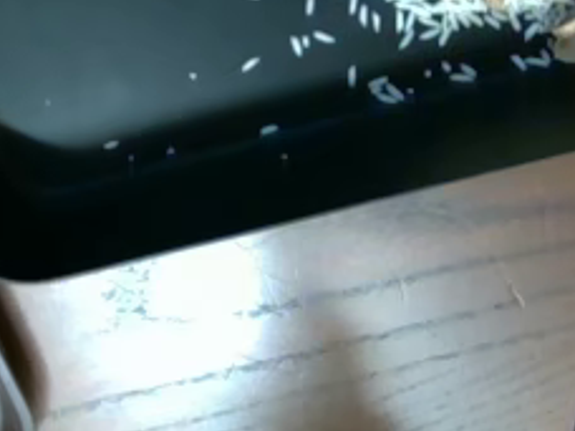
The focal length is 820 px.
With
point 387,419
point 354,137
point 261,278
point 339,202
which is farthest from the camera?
point 387,419

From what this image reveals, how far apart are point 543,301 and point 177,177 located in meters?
0.138

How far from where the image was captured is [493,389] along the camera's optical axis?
0.316 meters

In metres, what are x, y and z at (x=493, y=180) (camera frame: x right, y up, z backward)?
(0.067, 0.012, -0.275)

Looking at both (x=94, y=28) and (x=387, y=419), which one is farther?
(x=387, y=419)

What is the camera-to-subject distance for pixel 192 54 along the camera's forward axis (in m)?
0.244

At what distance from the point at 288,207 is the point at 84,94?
0.240 feet

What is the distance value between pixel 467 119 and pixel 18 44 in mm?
136

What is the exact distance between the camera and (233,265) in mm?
282

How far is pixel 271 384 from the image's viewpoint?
30.7cm

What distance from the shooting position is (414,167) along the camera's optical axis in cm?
23.5

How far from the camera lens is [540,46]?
0.826 feet

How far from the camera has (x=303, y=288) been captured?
0.289 metres

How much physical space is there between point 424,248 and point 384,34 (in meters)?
0.078

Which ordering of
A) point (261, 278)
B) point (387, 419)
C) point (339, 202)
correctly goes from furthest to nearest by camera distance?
point (387, 419) → point (261, 278) → point (339, 202)

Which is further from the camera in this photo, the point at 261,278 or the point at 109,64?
the point at 261,278

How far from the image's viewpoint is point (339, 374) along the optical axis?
1.008 ft

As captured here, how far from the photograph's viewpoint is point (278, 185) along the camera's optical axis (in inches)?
9.51

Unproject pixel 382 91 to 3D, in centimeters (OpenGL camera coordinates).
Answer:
(2.9, 3.8, -25.4)

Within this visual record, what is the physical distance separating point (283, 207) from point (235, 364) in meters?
0.091

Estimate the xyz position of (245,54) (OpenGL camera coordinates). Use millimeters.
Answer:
(-13, 49, -245)

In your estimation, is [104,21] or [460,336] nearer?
[104,21]

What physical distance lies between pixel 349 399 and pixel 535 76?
0.447ft
